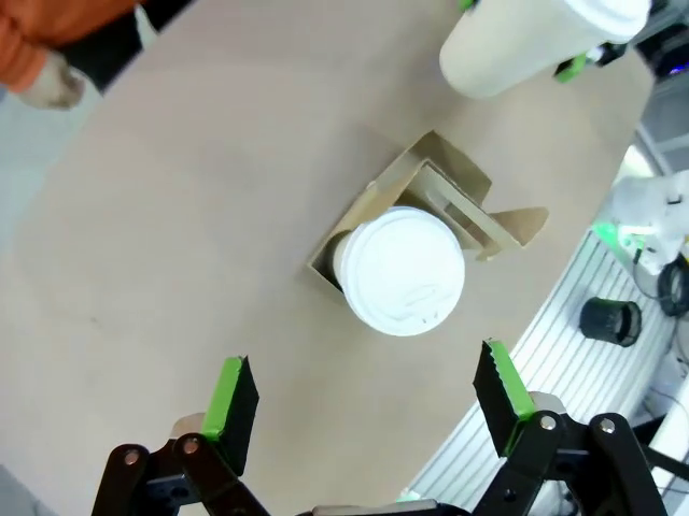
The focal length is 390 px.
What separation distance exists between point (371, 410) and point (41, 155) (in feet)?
4.946

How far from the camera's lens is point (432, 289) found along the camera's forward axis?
271 millimetres

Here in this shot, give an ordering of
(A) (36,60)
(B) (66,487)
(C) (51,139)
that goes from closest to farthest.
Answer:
1. (A) (36,60)
2. (B) (66,487)
3. (C) (51,139)

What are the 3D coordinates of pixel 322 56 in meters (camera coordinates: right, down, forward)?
(-0.027, -0.253, 0.430)

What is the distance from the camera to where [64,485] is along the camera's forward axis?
38.0 centimetres

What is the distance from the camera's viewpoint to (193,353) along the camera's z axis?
0.413 metres

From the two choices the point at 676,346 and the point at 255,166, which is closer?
the point at 255,166

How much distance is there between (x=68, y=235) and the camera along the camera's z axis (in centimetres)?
38.9

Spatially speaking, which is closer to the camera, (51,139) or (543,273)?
(543,273)

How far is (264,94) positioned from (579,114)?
0.457m

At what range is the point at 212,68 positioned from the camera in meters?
0.412

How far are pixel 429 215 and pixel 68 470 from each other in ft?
1.806

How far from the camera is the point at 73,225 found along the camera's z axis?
39.0 cm

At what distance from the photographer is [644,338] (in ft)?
2.332

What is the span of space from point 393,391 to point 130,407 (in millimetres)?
320

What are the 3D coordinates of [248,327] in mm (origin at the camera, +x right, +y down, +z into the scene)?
(-107, 71, 423)

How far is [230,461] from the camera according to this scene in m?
0.101

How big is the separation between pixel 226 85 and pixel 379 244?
0.296 meters

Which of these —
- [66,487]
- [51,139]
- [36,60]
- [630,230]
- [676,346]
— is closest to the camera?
[36,60]

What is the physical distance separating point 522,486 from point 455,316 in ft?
1.301

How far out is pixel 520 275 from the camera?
473mm

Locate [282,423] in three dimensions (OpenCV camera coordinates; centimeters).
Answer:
(-7.2, 18.7, 42.8)

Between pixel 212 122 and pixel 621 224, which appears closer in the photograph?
pixel 212 122
